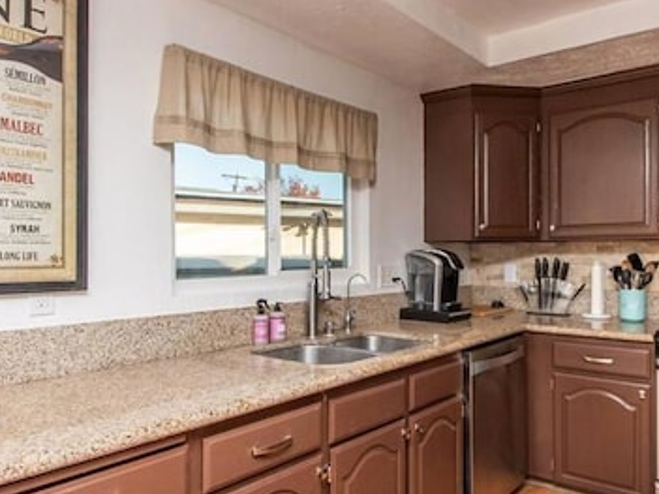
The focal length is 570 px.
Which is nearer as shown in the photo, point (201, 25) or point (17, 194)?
point (17, 194)

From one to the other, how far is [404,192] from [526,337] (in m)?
1.06

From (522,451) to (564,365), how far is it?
51 cm

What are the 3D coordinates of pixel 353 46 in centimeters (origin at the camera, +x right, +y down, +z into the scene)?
(12, -94, 265)

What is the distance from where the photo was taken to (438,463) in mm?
2262

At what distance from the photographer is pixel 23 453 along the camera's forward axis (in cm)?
111

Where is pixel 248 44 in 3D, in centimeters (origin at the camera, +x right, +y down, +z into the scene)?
(-33, -84, 239)

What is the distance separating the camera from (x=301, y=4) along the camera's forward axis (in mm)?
2224

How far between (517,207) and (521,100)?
24.7 inches

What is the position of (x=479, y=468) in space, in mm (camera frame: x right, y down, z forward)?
(681, 995, 2500)

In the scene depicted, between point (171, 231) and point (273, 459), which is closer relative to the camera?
point (273, 459)

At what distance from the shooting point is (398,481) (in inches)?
80.9

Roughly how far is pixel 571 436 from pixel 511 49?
1.97m

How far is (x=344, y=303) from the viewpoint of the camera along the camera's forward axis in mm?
2808

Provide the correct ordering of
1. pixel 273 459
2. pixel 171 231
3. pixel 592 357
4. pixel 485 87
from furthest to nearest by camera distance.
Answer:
pixel 485 87
pixel 592 357
pixel 171 231
pixel 273 459

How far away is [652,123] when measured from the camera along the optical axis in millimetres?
2849

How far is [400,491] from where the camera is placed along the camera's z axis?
81.4 inches

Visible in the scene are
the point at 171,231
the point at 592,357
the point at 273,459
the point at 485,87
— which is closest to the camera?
the point at 273,459

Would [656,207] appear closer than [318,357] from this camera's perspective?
No

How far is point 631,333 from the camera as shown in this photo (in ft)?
8.48

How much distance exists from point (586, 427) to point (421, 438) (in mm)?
1078

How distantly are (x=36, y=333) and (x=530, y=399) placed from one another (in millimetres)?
2294

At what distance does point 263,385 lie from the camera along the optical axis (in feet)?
5.27
